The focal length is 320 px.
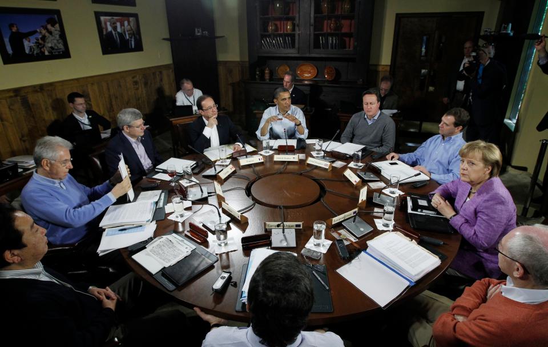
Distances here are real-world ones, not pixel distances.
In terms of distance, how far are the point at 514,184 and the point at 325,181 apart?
118 inches

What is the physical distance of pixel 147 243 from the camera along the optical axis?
1728 millimetres

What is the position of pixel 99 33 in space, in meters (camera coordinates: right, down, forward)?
(-2.50, -2.00, 4.53)

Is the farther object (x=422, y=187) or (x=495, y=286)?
(x=422, y=187)

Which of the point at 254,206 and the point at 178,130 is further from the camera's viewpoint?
the point at 178,130

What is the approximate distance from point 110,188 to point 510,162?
16.1ft

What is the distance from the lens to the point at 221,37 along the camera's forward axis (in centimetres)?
615

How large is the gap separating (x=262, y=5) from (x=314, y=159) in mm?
4137

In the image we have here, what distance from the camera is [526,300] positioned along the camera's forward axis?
1178 mm

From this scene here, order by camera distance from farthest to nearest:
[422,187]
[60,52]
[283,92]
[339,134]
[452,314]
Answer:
[339,134]
[60,52]
[283,92]
[422,187]
[452,314]

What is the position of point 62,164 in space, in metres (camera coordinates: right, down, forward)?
(-1.36, -0.06, 2.04)

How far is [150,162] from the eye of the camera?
10.0 feet

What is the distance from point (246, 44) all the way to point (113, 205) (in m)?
5.10

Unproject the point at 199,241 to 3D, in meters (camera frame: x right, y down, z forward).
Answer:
(-0.41, 0.37, 1.73)

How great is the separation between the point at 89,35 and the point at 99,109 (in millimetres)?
1028

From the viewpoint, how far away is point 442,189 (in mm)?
2186

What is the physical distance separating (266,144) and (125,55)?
11.6ft

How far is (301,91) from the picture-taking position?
5.33 metres

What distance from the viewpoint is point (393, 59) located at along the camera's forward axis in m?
5.86

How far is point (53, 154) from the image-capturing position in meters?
2.00

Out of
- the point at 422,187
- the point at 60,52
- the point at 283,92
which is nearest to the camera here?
the point at 422,187

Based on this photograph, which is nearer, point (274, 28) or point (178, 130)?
point (178, 130)

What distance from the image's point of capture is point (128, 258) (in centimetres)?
164
